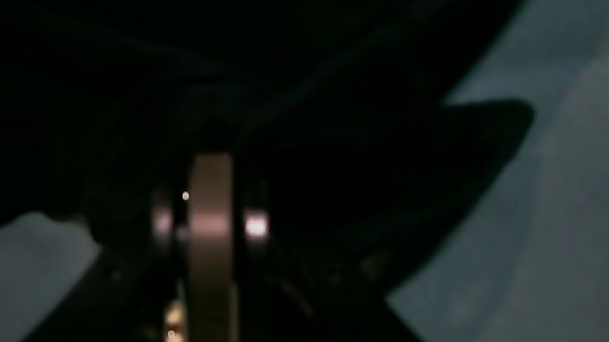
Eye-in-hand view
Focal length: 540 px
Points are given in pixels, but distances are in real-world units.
- How far do you reckon the spot at pixel <606, 309> is from the spot at pixel <477, 177>? Round it.
- about 2 inches
- In three-dimensional space, how far apart are the spot at pixel <470, 227> and the spot at pixel <412, 302>? Round it.
- about 1 inch
- depth of the spot at pixel <607, 204>
Round it.
- about 6 inches
- Please compute the straight-line distance between the spot at pixel <607, 204> and the spot at pixel <482, 332>. Round it.
- about 2 inches
- Find out if the spot at pixel <412, 302> is farther than 3 inches from the camera
- yes
- How far away from the viewer does the spot at pixel <606, 309> sit? Round it.
- about 6 inches
- Determine whether the spot at pixel <413, 317> is located at a distance greater than 10 inches from the camera.
- no
